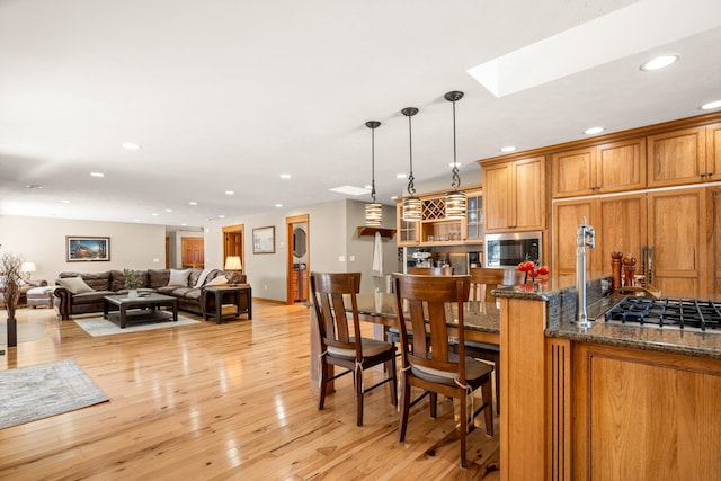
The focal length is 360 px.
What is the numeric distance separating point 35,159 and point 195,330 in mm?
2901

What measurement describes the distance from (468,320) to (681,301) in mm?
1211

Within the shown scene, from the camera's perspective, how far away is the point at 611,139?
3488mm

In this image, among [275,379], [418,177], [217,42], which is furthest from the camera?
[418,177]

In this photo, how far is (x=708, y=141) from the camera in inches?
120

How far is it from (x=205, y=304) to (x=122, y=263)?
247 inches

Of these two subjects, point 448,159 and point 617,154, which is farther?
point 448,159

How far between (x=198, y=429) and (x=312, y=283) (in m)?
1.19

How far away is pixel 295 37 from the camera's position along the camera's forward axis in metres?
1.85

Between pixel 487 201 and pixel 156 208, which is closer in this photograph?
pixel 487 201

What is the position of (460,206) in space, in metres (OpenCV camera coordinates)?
(0.78, -0.26, 2.83)

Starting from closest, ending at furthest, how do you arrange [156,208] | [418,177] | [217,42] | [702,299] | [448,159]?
[217,42], [702,299], [448,159], [418,177], [156,208]

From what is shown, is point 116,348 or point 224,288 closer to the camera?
point 116,348

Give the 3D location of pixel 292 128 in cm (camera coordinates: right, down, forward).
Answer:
(-60, -99, 319)

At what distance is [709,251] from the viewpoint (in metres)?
3.04

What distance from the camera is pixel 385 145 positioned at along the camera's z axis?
3738mm

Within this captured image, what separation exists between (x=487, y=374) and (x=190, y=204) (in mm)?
7131

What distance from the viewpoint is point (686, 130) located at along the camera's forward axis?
3.13 metres

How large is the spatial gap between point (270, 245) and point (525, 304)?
26.0 ft

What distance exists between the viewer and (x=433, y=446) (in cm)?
214

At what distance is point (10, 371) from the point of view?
11.5ft

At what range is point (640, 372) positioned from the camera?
1346 mm

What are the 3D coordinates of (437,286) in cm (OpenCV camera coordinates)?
(40, 24, 187)
